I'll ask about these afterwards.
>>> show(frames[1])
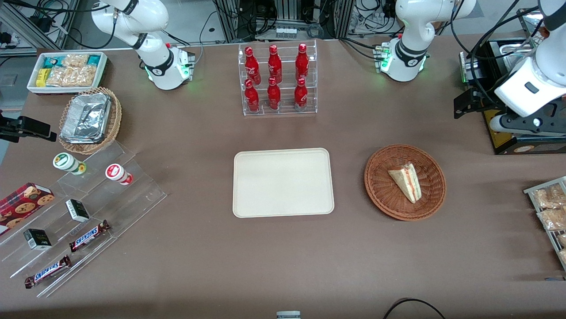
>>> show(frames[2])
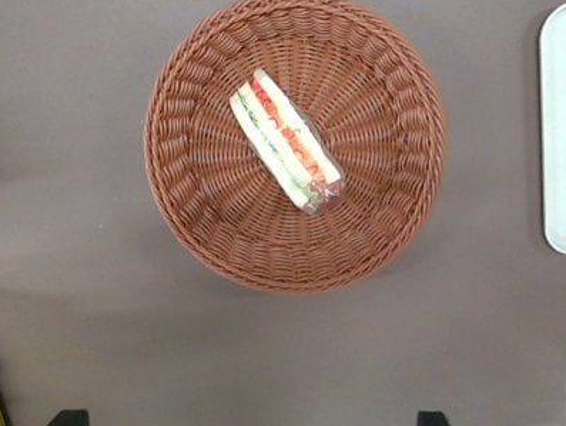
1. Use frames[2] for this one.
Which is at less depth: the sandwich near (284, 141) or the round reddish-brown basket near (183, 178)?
The sandwich
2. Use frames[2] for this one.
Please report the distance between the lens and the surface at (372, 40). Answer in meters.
0.524 meters
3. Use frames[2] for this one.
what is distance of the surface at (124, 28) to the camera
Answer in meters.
0.568 meters
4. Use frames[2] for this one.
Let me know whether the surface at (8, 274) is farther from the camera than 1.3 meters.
No
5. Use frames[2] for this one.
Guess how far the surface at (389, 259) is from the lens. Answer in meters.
0.564 meters
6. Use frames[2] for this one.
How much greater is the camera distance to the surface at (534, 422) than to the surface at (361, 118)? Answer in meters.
0.099 meters
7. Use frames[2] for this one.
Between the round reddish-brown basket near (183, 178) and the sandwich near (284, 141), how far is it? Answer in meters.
0.132 meters
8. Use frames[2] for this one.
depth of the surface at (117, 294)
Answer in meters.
0.638 meters
